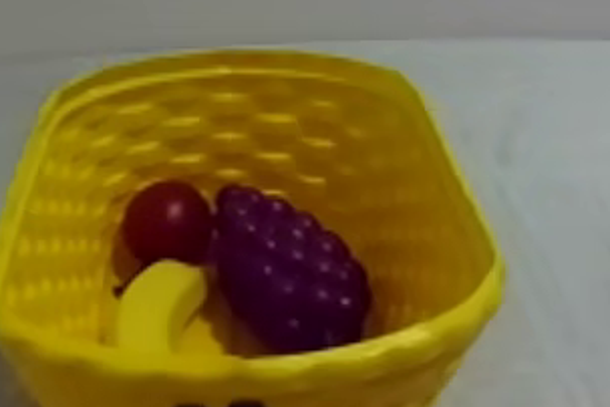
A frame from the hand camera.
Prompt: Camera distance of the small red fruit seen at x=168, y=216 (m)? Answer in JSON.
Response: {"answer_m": 0.417}

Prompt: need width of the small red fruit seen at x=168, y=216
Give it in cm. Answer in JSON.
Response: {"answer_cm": 4.8}

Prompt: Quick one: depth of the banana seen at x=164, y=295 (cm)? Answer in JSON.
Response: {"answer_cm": 39.3}

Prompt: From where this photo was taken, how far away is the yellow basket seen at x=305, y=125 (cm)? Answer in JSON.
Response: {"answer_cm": 42.5}

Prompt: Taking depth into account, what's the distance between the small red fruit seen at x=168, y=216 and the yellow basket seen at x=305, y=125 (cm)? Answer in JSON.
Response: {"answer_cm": 9.1}

